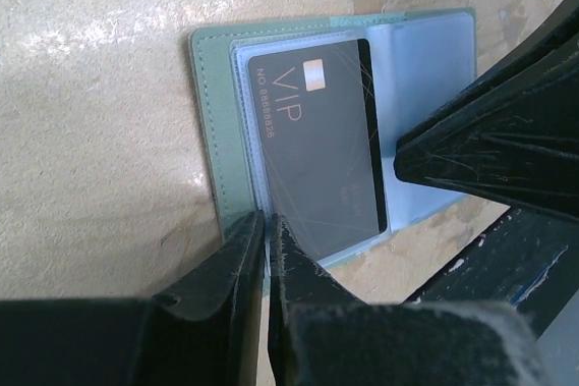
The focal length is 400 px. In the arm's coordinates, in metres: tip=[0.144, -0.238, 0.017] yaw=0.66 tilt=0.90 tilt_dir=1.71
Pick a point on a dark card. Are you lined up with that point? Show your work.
Dark card: pixel (312, 93)
Spot straight below the gripper: (257, 218)
Error right in the picture ≈ 0.018 m
Error up in the picture ≈ 0.048 m
Picture right, in the arm's axes = (cos(yaw), sin(yaw)) = (cos(0.66), sin(0.66)) = (0.790, 0.613)
Picture up, in the arm's axes = (-sin(yaw), cos(yaw)) = (-0.613, 0.790)
Move = error right * picture right + error up * picture up = 0.018 * (0.790, 0.613) + 0.048 * (-0.613, 0.790) = (-0.015, 0.049) m
New position = tip + move = (0.144, -0.238) + (-0.015, 0.049) = (0.129, -0.189) m
Length of the move = sqrt((-0.015)^2 + 0.049^2) = 0.051 m
Lined up (within 0.02 m)? 0.051 >= 0.02, so no
